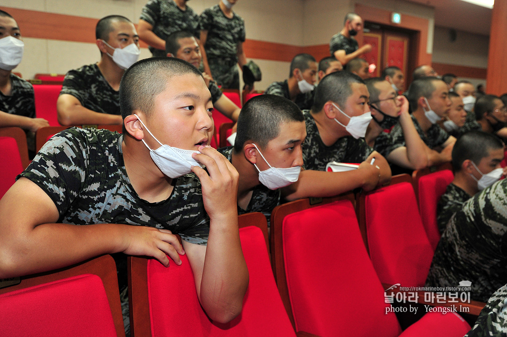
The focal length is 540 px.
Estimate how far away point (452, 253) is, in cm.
162.9
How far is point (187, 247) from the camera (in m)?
1.197
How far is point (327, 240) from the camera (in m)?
1.502
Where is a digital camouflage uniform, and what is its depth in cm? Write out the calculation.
Position in the image: (111, 191)
Edge pixels: (39, 152), (205, 243)
Size in the image = √((205 − 39)² + (243 − 152)²) = 189 px
Physical size ≈ 41.2 cm
Distance = focal length × physical size / size in the image = 540 × 41.2 / 189 = 117.7 cm
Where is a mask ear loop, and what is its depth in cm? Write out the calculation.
Position in the image: (148, 132)
Edge pixels: (135, 113), (160, 146)
Size in the image = √((160 − 135)² + (146 − 113)²) = 41 px
Physical size ≈ 9.2 cm
Distance = focal length × physical size / size in the image = 540 × 9.2 / 41 = 121.2 cm
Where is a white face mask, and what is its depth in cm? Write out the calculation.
Position in the image: (171, 158)
Edge pixels: (134, 115), (191, 171)
Size in the image = √((191 − 134)² + (171 − 115)²) = 80 px
Physical size ≈ 17.7 cm
Distance = focal length × physical size / size in the image = 540 × 17.7 / 80 = 119.5 cm
